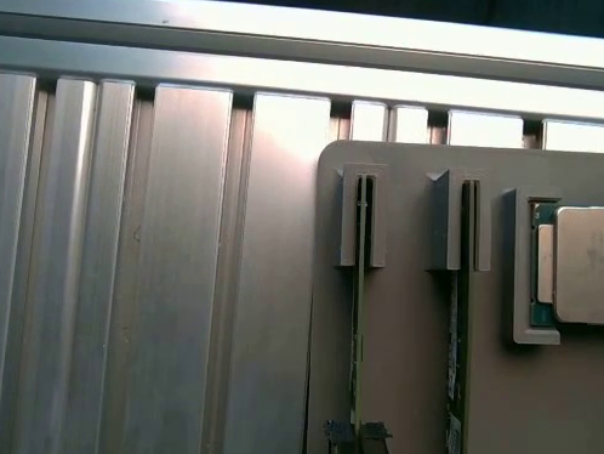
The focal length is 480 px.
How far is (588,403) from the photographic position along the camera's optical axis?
0.172m

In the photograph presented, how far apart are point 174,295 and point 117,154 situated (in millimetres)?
62

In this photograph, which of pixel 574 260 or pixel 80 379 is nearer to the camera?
pixel 574 260

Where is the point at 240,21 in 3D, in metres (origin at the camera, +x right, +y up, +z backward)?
(-0.025, 0.084, -0.202)

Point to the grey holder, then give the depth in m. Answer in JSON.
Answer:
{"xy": [408, 367], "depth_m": 0.176}

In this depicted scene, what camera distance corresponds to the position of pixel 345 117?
0.200 m

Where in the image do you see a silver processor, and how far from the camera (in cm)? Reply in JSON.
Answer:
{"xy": [603, 264], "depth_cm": 16.4}

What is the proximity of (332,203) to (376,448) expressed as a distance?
9.7 cm

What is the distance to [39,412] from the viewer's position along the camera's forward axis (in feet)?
0.618

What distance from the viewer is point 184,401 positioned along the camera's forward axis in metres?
0.187

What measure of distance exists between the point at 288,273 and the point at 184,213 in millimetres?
48

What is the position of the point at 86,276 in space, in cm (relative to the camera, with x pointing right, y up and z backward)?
(-8.5, -2.0, -19.4)

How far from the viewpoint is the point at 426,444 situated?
0.566ft

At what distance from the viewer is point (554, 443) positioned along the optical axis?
0.561 ft

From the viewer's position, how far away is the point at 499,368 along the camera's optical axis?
0.174 metres

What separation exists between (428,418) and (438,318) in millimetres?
38

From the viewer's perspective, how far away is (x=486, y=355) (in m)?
0.175

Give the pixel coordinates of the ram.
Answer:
(359, 318)

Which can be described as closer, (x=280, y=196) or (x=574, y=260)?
(x=574, y=260)
